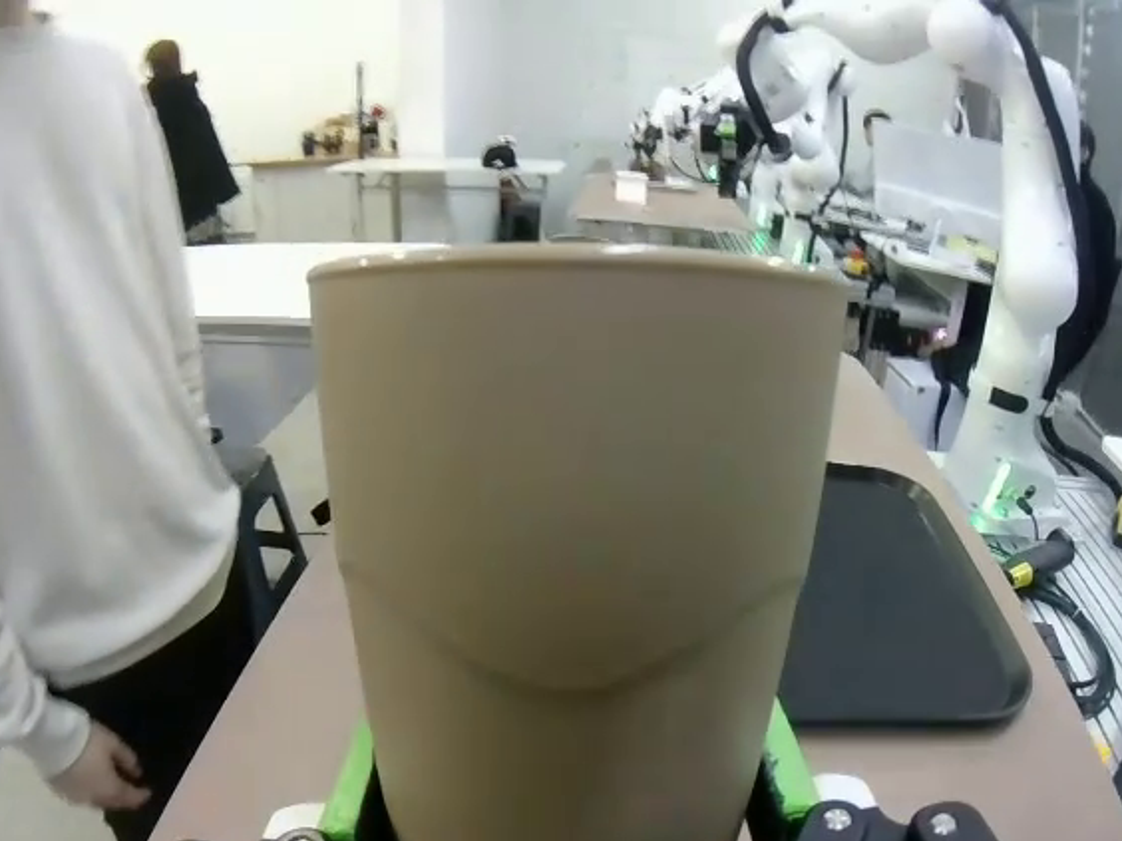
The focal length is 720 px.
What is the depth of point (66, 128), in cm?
41.2
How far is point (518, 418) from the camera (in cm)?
6.5
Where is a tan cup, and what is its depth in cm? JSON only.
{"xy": [577, 436], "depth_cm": 6.5}
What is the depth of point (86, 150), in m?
0.437
